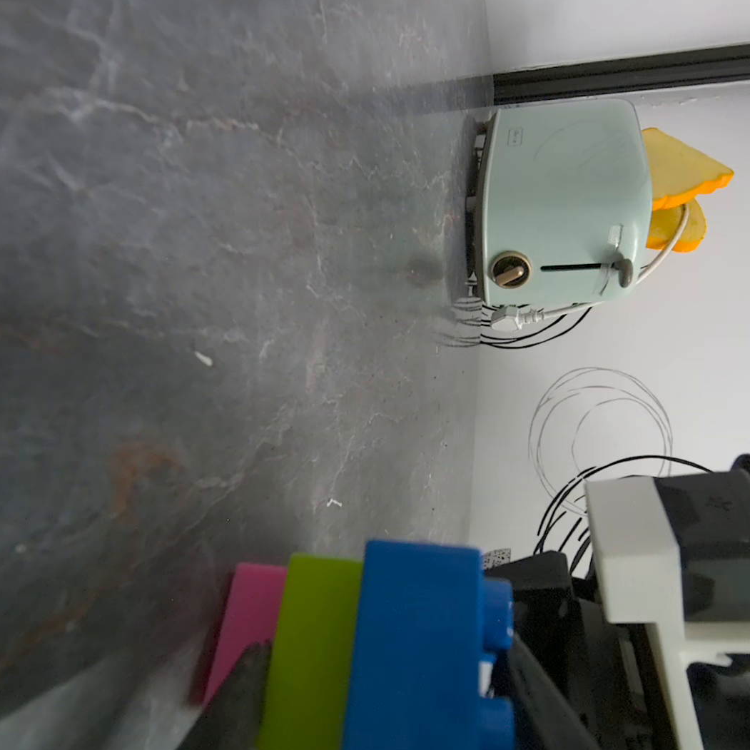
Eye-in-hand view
Quick sanity check: is the lime oblong studded brick closer than 0.04m to the end effector tips? True or false? True
